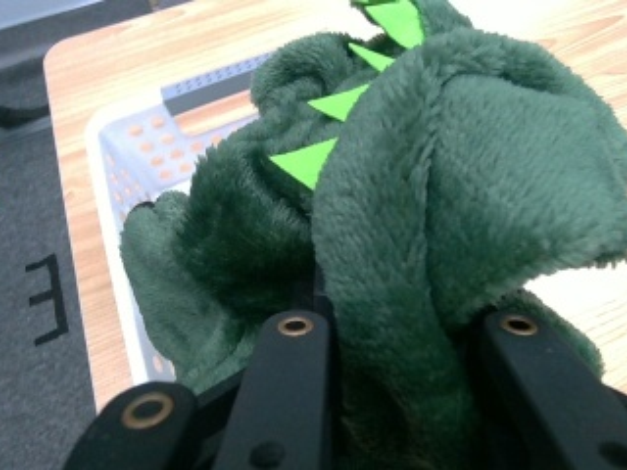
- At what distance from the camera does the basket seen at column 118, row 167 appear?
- I'd say 0.265 meters.
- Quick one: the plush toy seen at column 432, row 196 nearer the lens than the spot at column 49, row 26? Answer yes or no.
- yes
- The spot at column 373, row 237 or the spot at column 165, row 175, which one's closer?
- Should be the spot at column 373, row 237.
